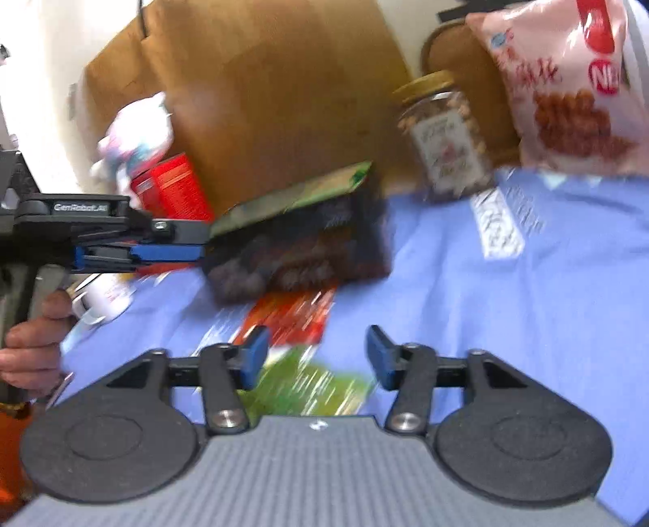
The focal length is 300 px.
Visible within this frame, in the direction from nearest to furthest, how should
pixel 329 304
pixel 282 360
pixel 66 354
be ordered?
1. pixel 282 360
2. pixel 329 304
3. pixel 66 354

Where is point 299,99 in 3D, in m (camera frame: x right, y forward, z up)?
(-0.024, 0.410, 0.242)

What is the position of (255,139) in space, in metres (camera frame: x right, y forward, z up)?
(-0.100, 0.468, 0.201)

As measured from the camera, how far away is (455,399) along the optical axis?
4.67 inches

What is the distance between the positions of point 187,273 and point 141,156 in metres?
0.211

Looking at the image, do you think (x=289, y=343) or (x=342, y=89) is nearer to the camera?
(x=289, y=343)

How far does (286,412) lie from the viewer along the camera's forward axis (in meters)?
0.165

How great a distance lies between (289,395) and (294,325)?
7.0 centimetres

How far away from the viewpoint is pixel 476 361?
79 millimetres

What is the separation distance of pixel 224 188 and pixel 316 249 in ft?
1.148

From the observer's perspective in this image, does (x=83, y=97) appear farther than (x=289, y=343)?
Yes

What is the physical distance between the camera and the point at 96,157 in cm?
58.8

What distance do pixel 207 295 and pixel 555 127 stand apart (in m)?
0.460

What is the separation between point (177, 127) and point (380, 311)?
504 mm

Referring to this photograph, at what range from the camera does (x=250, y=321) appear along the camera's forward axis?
10.57 inches

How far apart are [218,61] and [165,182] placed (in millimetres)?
221

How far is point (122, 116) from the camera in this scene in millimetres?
404

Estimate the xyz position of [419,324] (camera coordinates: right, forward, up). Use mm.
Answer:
(66, 183, -41)

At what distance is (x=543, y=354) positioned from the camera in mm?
119

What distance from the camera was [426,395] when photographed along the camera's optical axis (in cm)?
6.5

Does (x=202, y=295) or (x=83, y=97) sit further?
(x=83, y=97)

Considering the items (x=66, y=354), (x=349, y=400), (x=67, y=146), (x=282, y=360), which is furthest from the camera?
(x=67, y=146)

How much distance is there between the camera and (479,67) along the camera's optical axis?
0.299m
